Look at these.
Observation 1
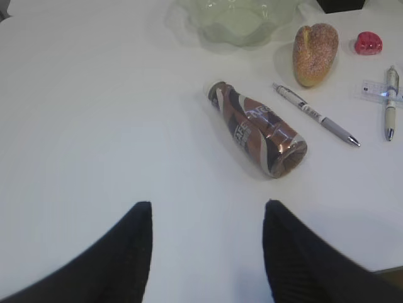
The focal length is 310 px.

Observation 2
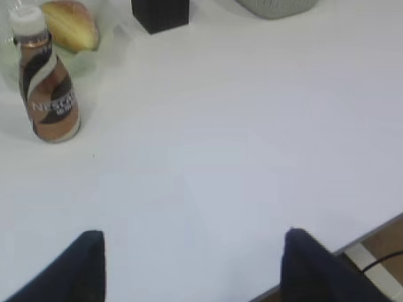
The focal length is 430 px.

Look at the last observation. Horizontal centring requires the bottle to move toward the right.
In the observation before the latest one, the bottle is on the right.
